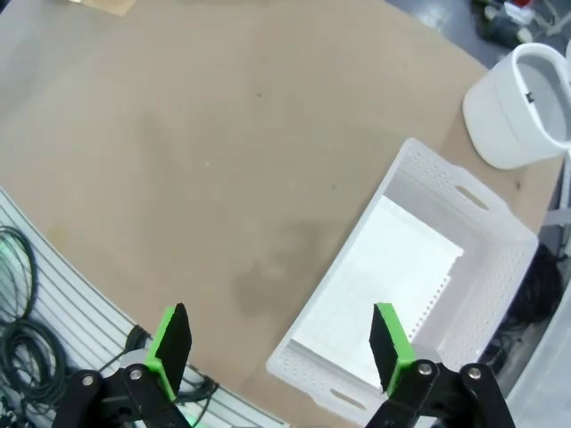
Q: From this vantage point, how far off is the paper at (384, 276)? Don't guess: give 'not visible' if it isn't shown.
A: The paper at (384, 276) sits 38.7 cm from the camera.
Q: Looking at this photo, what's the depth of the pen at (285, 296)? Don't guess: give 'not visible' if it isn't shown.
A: not visible
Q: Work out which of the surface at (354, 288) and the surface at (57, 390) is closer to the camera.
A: Comparing the surface at (354, 288) and the surface at (57, 390), the smaller distance from the camera belongs to the surface at (354, 288).
